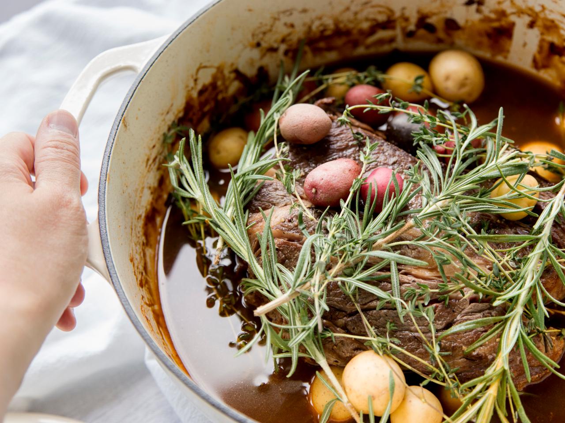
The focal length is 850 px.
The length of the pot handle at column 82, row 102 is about 11.8 cm.
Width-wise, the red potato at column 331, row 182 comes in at 2.2 cm.
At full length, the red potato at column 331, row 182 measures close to 3.2 cm.
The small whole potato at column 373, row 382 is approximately 3.2 cm in width.
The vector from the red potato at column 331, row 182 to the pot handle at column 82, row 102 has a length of 13.9 cm.
